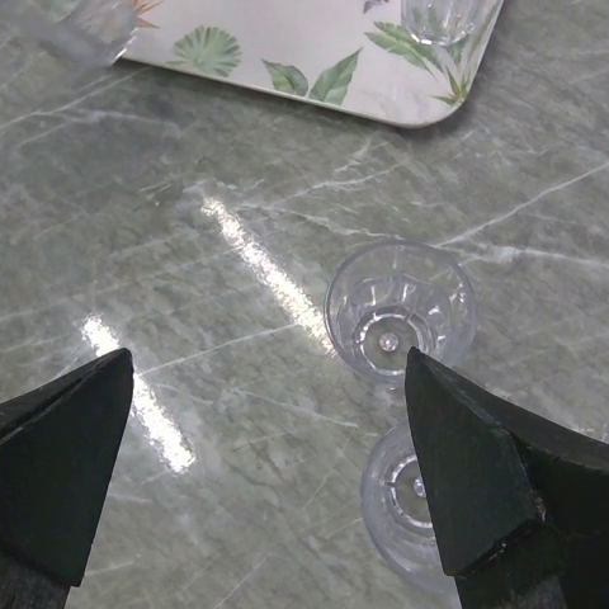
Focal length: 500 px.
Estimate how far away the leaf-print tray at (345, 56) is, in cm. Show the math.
Real span ≈ 29.1 cm
Opposite edges: (151, 63), (478, 63)
Span in pixels = 478 - 151 = 327 px
Distance from the camera = focal length * real span / span in pixels = 500 * 29.1 / 327 = 44.5 cm
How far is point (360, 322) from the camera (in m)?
0.37
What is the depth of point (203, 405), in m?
0.37
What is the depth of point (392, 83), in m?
0.42
